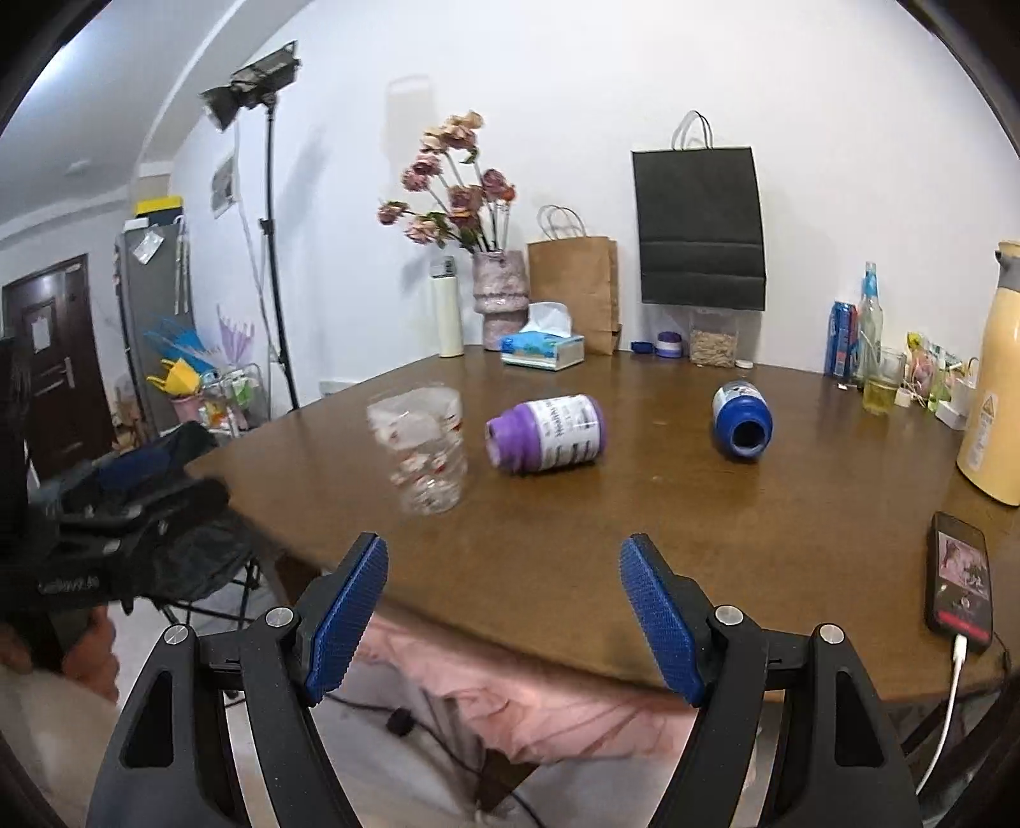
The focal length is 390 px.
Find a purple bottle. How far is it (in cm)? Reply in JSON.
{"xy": [540, 435], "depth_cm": 33.0}
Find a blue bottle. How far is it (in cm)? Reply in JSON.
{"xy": [741, 415], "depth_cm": 32.2}
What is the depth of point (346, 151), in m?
1.017
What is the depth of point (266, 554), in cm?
47.4
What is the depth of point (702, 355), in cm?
70.9
